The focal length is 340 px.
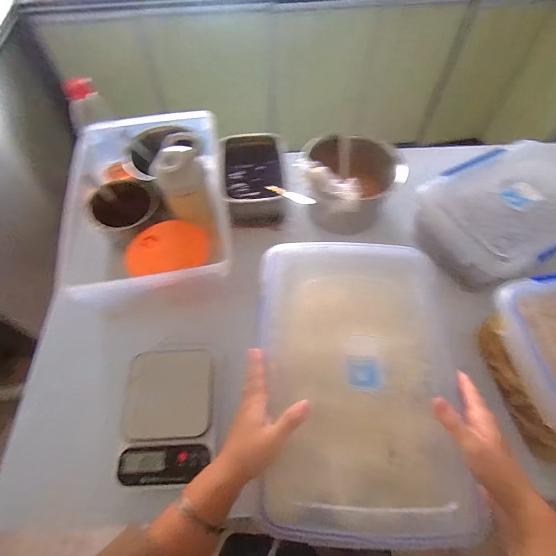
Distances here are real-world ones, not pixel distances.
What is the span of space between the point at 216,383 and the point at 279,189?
0.361 metres

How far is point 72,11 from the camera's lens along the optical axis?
3.987 feet

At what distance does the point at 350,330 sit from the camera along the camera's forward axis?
17.62 inches

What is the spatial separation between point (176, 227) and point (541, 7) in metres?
1.831

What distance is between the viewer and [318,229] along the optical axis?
0.698 m

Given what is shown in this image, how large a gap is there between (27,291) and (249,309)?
116.9 cm

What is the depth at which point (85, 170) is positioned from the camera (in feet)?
2.014

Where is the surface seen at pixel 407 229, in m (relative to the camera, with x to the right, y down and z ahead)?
(0.258, -0.096, 0.674)

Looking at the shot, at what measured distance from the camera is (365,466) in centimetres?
37.6

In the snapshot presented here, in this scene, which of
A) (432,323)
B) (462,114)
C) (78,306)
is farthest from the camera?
(462,114)

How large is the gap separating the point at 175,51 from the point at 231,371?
151.8cm

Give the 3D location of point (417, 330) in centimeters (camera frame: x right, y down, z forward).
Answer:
(17.9, 6.7, 43.3)

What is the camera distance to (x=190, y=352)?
522 millimetres

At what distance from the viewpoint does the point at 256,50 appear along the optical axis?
151.5cm

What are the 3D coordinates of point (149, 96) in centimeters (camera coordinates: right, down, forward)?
(-56.9, -80.2, 149.7)

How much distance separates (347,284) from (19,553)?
134.7cm

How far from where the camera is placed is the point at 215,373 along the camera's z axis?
0.488 metres

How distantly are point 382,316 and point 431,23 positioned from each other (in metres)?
1.634

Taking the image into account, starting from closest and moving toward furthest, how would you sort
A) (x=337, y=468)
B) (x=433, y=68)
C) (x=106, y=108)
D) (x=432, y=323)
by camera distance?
(x=337, y=468)
(x=432, y=323)
(x=106, y=108)
(x=433, y=68)

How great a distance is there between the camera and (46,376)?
1.720 feet

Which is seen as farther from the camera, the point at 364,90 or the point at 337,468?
the point at 364,90

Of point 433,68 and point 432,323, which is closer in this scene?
point 432,323

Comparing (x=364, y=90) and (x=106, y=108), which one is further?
(x=364, y=90)
